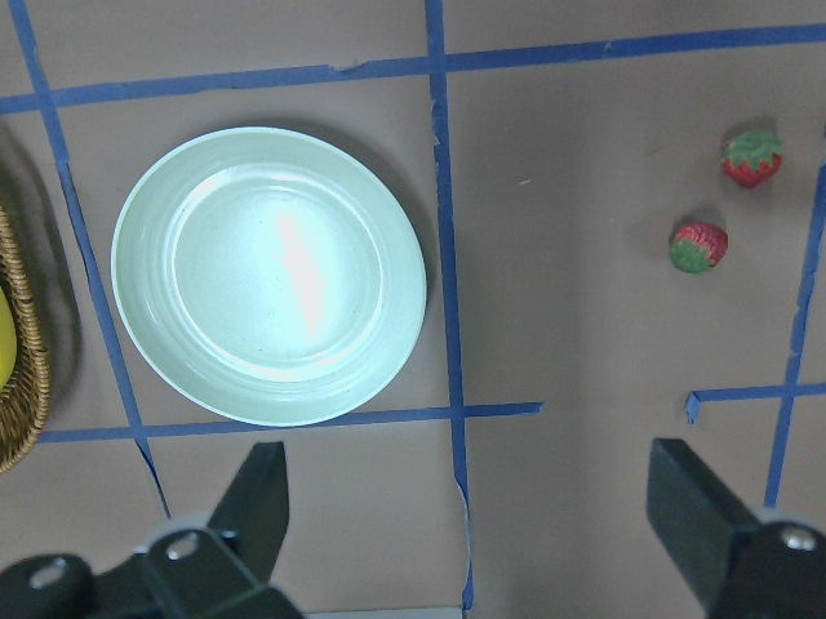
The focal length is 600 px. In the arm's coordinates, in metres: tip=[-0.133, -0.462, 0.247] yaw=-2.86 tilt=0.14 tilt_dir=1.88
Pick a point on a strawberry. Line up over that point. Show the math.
Strawberry: pixel (753, 157)
Where the gripper would land: (447, 236)
Error right in the image ≈ 0.175 m
Error up in the image ≈ 0.050 m
Image right, in the arm's axes = (cos(yaw), sin(yaw)) = (cos(-2.86), sin(-2.86)) = (-0.961, -0.278)
Image up, in the arm's axes = (-sin(yaw), cos(yaw)) = (0.278, -0.961)
Move = error right · image right + error up · image up = 0.175 · (-0.961, -0.278) + 0.050 · (0.278, -0.961) = (-0.154, -0.097) m
Target = tip + move = (-0.133, -0.462) + (-0.154, -0.097) = (-0.287, -0.559) m
Distance to move = √((-0.154)² + (-0.097)²) = 0.182 m
Lined up before moving (within 0.02 m)? 0.182 ≥ 0.02, so no
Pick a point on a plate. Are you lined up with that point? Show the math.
Plate: pixel (267, 267)
Where the gripper would land: (447, 236)
Error right in the image ≈ -0.117 m
Error up in the image ≈ -0.018 m
Image right, in the arm's axes = (cos(yaw), sin(yaw)) = (cos(-2.86), sin(-2.86)) = (-0.961, -0.278)
Image up, in the arm's axes = (-sin(yaw), cos(yaw)) = (0.278, -0.961)
Move = error right · image right + error up · image up = -0.117 · (-0.961, -0.278) + (-0.018) · (0.278, -0.961) = (0.107, 0.050) m
Target = tip + move = (-0.133, -0.462) + (0.107, 0.050) = (-0.026, -0.412) m
Distance to move = √(0.107² + 0.050²) = 0.118 m
Lined up (within 0.02 m)? 0.118 ≥ 0.02, so no
